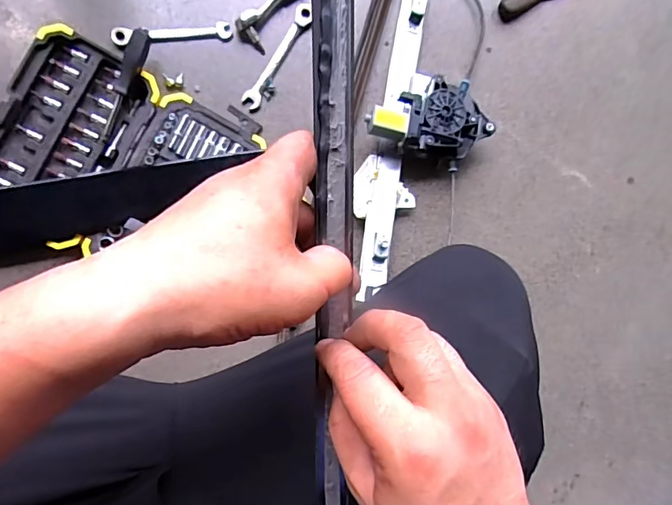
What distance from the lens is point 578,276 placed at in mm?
753

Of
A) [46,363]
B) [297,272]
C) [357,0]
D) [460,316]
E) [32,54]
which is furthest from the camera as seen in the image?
[357,0]

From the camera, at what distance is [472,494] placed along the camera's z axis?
20.1 cm

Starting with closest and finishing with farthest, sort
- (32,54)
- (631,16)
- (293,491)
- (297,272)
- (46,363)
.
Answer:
(46,363) → (297,272) → (293,491) → (32,54) → (631,16)

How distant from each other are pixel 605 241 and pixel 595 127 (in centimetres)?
19.2

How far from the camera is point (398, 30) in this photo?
71.1 centimetres

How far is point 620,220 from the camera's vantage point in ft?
2.553

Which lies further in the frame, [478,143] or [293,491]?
[478,143]

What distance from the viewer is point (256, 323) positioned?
0.642 feet

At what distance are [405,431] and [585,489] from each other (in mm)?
743

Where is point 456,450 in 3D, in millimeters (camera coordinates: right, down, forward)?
(55, 91, 198)

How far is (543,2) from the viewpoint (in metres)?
0.760

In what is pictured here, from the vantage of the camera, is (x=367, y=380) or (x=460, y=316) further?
(x=460, y=316)

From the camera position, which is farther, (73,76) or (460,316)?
(73,76)

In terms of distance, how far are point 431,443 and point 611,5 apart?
2.852ft

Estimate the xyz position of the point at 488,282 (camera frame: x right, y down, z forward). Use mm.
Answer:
(145, 29, 426)

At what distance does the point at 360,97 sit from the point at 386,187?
0.141 metres

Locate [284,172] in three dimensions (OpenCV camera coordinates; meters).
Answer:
(-0.024, -0.038, 0.223)

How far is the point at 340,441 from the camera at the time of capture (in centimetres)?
24.5

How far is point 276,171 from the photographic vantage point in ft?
0.722

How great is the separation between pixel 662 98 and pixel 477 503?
866 millimetres

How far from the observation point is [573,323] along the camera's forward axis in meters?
0.756

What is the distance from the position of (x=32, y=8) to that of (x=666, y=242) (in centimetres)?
102.8
